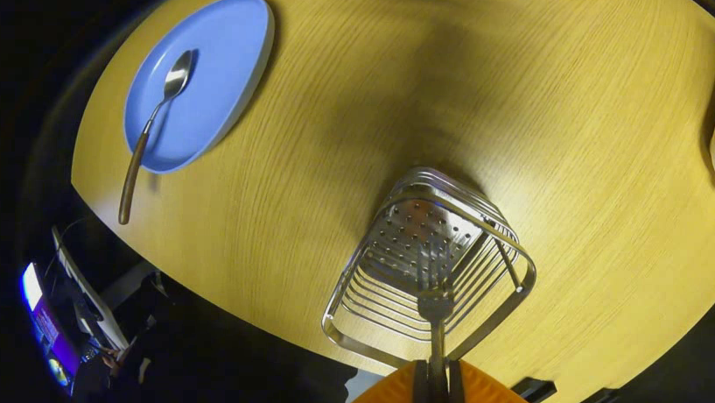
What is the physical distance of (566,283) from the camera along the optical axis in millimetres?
183

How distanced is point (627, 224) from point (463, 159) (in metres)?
0.15

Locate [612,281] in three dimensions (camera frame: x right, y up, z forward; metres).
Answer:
(0.220, -0.072, 0.168)

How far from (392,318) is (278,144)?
195mm

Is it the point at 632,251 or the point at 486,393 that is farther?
the point at 632,251

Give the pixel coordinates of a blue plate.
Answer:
(220, 76)

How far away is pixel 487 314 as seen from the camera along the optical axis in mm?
213

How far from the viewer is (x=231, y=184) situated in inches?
9.69

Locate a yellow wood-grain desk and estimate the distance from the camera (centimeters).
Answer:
[575, 147], 15.9 centimeters

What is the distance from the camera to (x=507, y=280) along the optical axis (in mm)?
201

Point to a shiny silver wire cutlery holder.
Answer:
(400, 279)

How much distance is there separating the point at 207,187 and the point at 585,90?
0.33 metres

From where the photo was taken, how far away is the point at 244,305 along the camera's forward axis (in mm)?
287

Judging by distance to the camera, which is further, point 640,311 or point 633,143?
point 640,311

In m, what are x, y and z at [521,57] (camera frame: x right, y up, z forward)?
(0.101, 0.125, 0.156)

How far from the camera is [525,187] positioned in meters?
0.18

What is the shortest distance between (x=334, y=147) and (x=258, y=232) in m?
0.11

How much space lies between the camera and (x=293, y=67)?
0.671 ft

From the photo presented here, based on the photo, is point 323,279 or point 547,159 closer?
point 547,159

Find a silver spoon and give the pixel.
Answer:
[178, 76]

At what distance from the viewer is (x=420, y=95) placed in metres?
0.18
